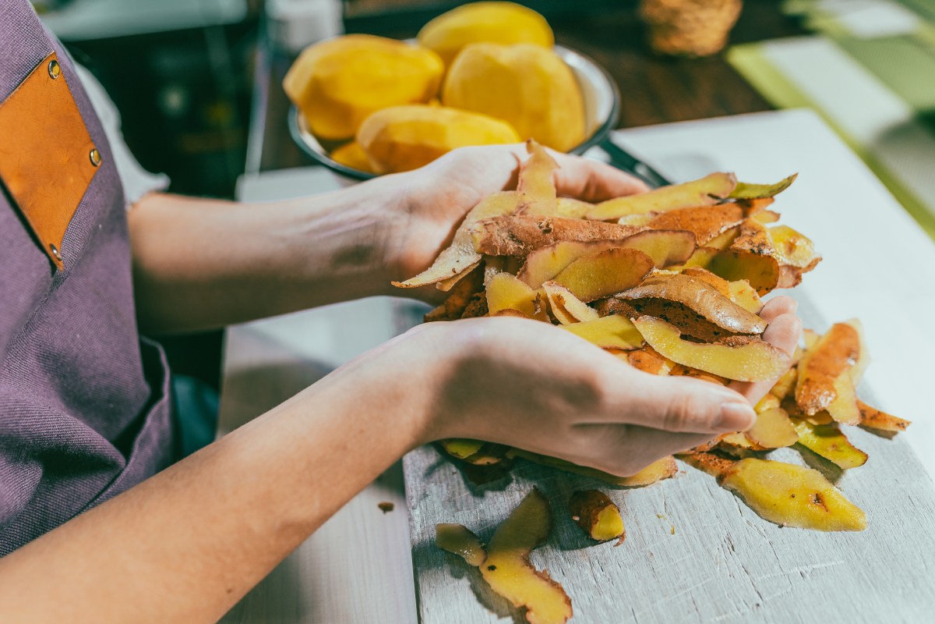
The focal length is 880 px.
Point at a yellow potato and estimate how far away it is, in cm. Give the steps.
Pixel: (425, 134)
Opposite edges: (357, 141), (510, 126)
Span in the image = √((510 − 357)² + (141 − 126)²) = 154 px
Physical span ≈ 9.7 cm
Depth = focal length × physical span / span in the image = 880 × 9.7 / 154 = 55.4 cm
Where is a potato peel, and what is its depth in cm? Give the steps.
Pixel: (715, 356)
Opposite edges: (633, 324), (785, 369)
Span in the image = √((785 − 633)² + (369 − 324)²) = 159 px
Physical span ≈ 7.2 cm
Depth = focal length × physical span / span in the image = 880 × 7.2 / 159 = 39.8 cm
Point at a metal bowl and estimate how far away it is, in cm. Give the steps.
Pixel: (583, 74)
Opposite edges: (299, 147), (619, 93)
Span in the image = √((619 − 299)² + (147 − 93)²) = 325 px
Physical span ≈ 21.9 cm
Depth = focal length × physical span / span in the image = 880 × 21.9 / 325 = 59.3 cm
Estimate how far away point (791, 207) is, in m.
0.608
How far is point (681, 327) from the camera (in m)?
0.417
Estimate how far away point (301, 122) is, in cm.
60.5
